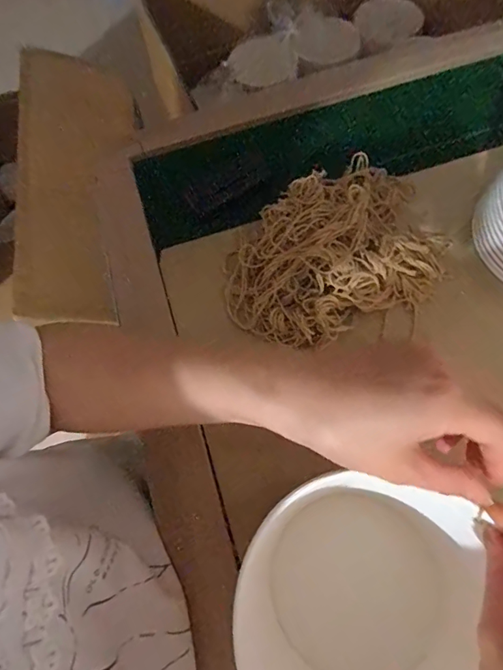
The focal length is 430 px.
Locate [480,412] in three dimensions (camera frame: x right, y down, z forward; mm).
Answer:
(108, 36, 208)

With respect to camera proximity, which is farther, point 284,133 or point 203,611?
point 284,133

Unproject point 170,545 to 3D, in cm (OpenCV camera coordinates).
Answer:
(-6.8, 17.5, 36.8)

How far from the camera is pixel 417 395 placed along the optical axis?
20.6 centimetres

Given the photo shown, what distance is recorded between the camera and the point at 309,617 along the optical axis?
0.352 metres

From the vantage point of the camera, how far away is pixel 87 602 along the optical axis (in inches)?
10.91

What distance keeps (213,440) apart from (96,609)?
149 mm

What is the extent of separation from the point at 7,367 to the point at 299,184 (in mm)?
321

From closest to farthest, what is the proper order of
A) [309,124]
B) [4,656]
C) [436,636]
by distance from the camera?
1. [4,656]
2. [436,636]
3. [309,124]

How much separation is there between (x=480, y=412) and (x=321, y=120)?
0.460 metres

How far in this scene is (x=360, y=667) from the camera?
1.098ft

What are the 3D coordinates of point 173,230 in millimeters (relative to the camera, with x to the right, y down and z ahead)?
(-107, -144, 583)

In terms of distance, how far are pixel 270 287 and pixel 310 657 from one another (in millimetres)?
301

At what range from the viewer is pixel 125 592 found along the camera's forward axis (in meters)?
0.316

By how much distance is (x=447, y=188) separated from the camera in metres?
0.482

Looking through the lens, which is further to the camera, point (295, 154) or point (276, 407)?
point (295, 154)

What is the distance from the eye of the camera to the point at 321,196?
425 millimetres

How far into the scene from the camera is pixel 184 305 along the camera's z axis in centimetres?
45.8

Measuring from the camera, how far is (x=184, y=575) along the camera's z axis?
0.363 metres

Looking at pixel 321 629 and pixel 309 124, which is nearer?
pixel 321 629

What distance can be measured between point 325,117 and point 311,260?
266 mm

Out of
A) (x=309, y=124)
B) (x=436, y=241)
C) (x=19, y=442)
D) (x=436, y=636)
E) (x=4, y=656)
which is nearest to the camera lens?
(x=4, y=656)

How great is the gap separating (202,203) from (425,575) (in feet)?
1.560
